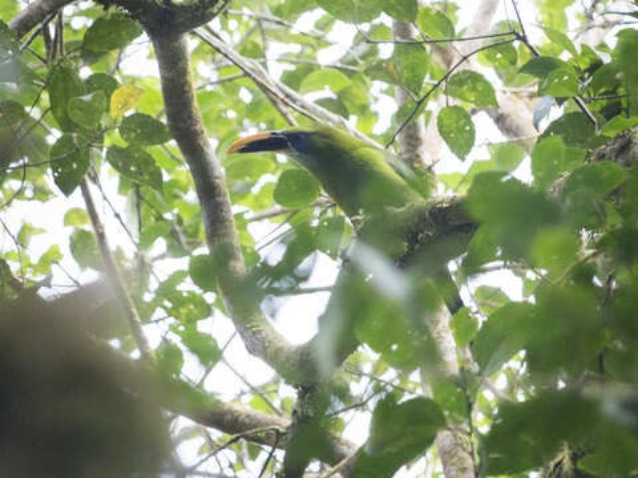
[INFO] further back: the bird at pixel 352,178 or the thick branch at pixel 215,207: bird
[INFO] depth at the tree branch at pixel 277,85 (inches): 46.6
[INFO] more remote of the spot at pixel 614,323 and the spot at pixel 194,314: spot at pixel 194,314
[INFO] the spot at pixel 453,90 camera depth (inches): 37.4
